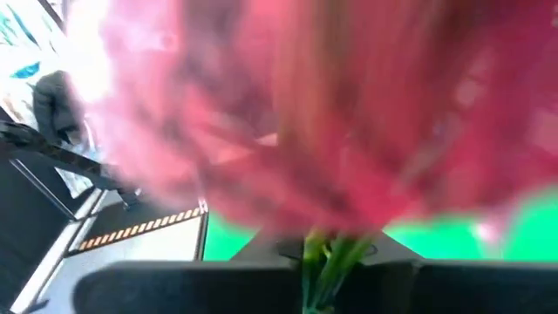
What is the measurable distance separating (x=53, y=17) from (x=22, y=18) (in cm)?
40.8

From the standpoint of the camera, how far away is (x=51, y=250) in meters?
2.193

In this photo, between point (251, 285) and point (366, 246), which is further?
point (366, 246)

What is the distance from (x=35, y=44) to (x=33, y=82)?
0.404 metres

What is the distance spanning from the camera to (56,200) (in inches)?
92.41

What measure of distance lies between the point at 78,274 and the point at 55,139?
3.594 feet

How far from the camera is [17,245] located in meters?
1.974

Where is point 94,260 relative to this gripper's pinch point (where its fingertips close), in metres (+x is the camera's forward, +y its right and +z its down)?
(1.832, -1.282, 0.712)

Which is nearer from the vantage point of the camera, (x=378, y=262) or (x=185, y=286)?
(x=185, y=286)

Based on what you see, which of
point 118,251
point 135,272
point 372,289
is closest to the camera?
point 135,272

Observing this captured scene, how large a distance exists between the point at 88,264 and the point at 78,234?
479 millimetres

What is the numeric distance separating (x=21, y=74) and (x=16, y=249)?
1.335m

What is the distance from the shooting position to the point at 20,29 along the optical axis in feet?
7.650

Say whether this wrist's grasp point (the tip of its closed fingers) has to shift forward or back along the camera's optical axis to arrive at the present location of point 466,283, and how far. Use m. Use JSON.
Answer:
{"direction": "back", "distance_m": 0.074}

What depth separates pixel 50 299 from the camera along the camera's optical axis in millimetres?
1762

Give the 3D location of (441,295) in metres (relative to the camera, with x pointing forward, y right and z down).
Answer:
(0.036, 0.021, 0.018)

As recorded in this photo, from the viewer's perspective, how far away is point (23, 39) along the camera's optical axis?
2322 millimetres

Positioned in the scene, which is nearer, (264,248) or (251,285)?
(251,285)

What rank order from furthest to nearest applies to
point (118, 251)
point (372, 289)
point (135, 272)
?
point (118, 251) → point (372, 289) → point (135, 272)

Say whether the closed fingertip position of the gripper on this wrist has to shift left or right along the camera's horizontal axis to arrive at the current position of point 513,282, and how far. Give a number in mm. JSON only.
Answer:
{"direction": "right", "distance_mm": 19}

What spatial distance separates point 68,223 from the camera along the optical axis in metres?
2.416

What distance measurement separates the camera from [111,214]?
2.355 meters

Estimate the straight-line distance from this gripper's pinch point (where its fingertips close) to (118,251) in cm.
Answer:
223.0

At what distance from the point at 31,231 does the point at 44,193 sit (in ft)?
1.041

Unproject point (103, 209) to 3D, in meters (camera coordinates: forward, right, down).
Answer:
(2.466, -1.535, 0.482)

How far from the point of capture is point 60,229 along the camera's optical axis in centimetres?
233.1

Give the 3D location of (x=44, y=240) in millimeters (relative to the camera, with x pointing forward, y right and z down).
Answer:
(2175, -1811, 664)
